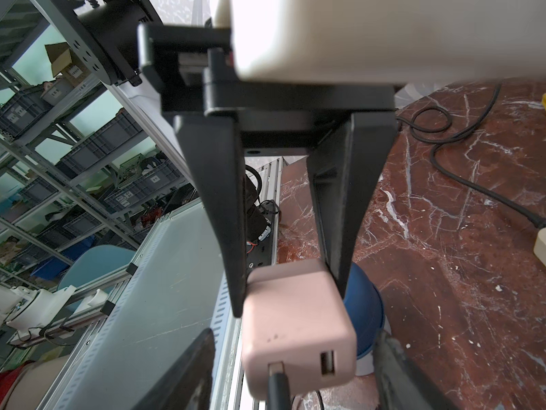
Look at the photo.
Prompt: Give your best guess for how wide the pink charger cube near (x=290, y=319) is.
Response: about 0.039 m

Prompt: camera to the pink charger cube near (x=290, y=319) distance pls
Response: about 0.084 m

